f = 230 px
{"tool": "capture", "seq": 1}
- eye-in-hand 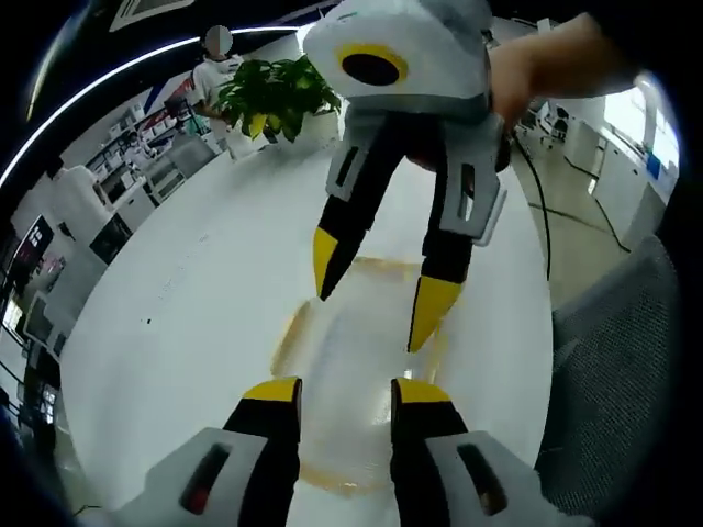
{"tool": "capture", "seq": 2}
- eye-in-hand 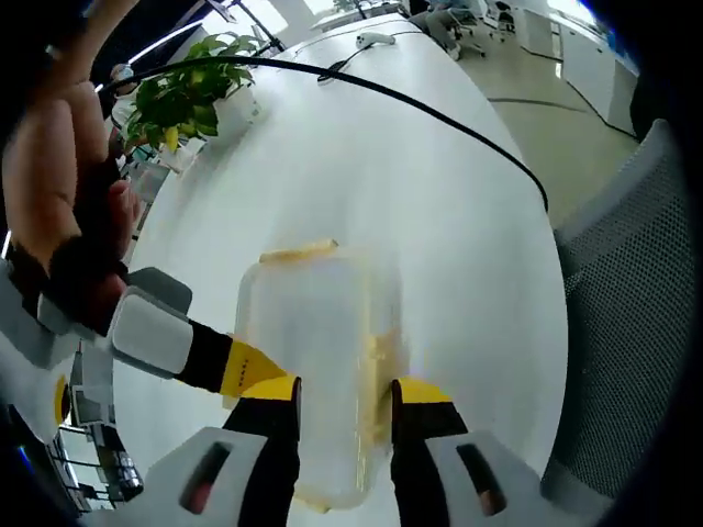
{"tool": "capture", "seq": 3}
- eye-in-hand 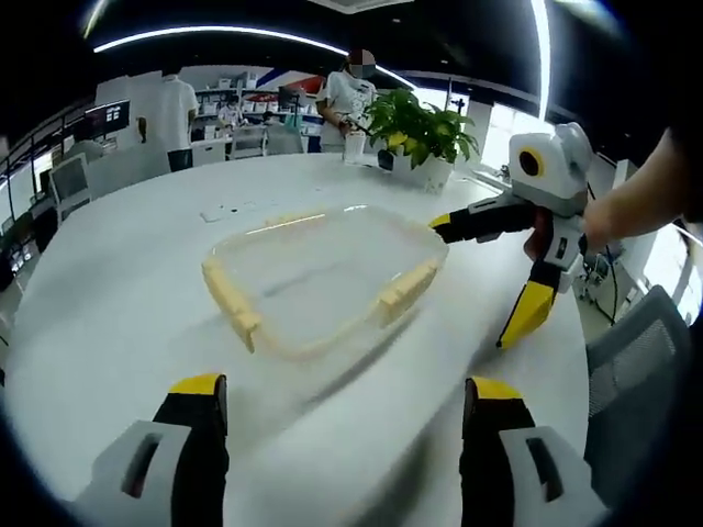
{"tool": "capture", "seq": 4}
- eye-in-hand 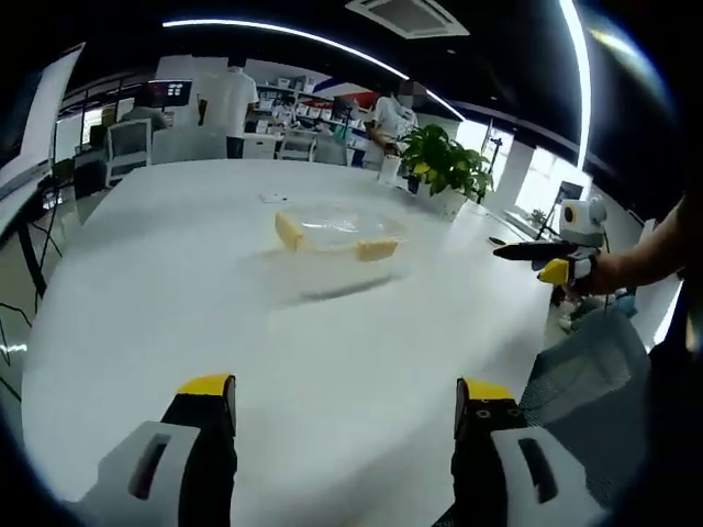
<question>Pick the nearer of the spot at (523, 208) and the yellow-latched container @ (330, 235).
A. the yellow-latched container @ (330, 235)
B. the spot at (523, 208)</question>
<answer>A</answer>
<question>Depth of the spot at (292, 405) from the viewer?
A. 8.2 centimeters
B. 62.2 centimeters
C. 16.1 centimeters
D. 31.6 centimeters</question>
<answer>C</answer>
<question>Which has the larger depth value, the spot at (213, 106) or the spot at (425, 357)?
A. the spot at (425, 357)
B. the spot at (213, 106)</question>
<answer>B</answer>
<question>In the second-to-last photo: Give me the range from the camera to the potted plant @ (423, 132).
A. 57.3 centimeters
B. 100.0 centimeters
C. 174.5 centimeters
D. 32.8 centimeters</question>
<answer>A</answer>
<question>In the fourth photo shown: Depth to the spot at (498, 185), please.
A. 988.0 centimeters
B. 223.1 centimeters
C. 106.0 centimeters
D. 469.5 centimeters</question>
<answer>D</answer>
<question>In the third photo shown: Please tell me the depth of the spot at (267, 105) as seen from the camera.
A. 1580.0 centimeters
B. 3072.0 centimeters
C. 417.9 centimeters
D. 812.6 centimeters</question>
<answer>C</answer>
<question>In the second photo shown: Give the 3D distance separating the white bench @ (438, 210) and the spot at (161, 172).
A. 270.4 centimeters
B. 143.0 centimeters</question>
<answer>A</answer>
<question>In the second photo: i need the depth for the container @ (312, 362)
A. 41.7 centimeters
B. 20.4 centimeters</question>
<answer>B</answer>
